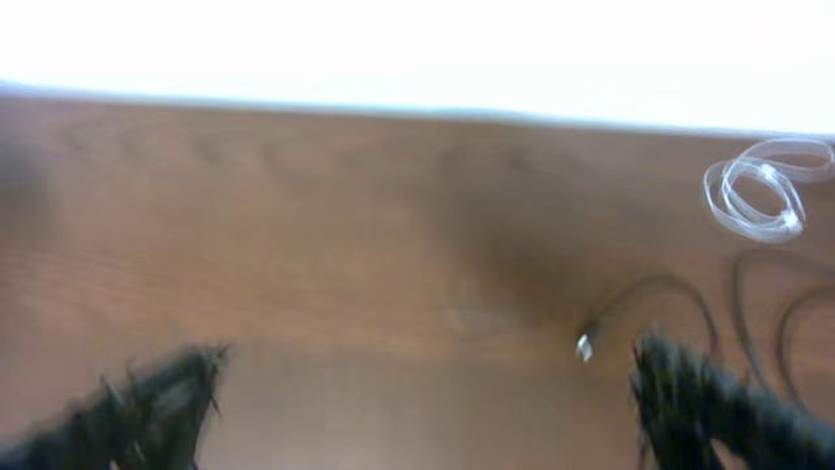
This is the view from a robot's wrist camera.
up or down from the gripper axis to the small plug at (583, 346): down
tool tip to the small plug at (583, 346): 16.2 inches
